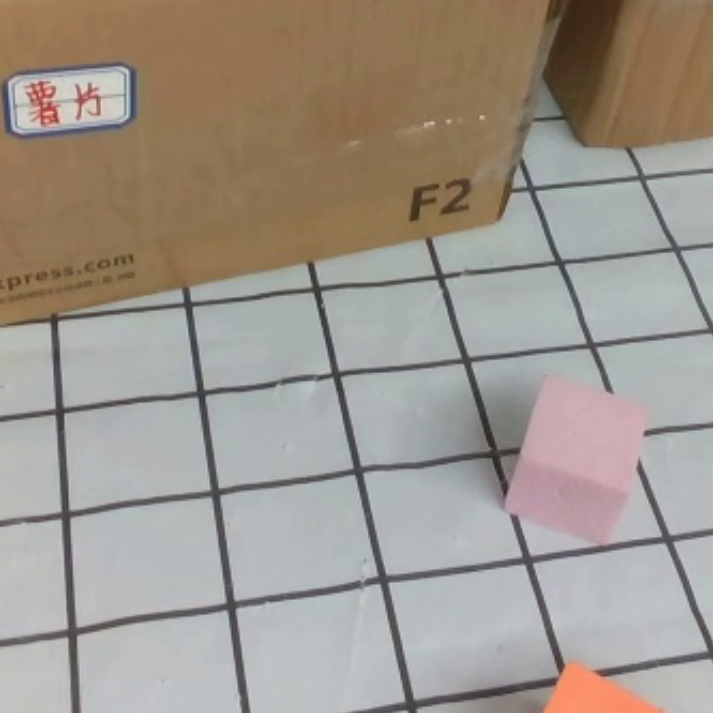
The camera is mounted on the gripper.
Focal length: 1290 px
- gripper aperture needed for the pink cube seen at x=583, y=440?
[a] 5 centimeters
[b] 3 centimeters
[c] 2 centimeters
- b
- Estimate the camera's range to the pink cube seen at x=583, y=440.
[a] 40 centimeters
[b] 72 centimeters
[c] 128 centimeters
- a
